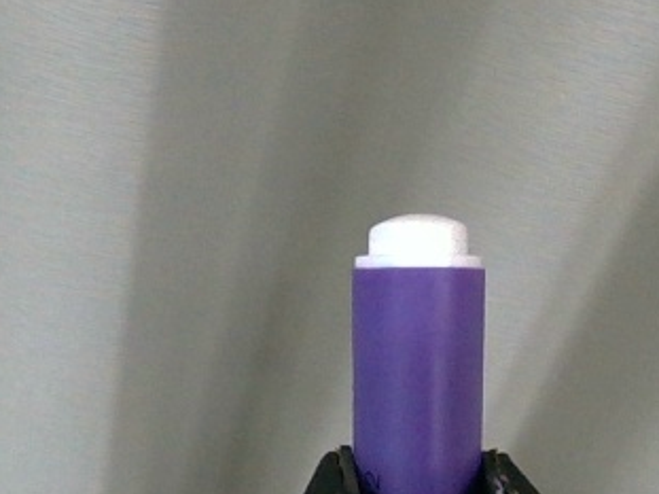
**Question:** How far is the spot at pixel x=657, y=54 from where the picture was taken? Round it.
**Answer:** Close to 24 cm.

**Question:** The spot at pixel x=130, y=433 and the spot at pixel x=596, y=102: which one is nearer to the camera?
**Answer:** Looks like the spot at pixel x=596, y=102.

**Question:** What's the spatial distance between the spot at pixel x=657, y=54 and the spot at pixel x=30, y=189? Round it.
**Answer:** Roughly 19 cm.

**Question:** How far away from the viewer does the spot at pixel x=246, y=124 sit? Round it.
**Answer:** That's 28 cm.

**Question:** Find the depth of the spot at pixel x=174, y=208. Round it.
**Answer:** Its depth is about 27 cm.

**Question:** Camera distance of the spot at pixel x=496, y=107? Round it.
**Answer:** Depth: 27 cm.

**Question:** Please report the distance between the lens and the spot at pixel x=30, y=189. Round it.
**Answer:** Looks like 26 cm.

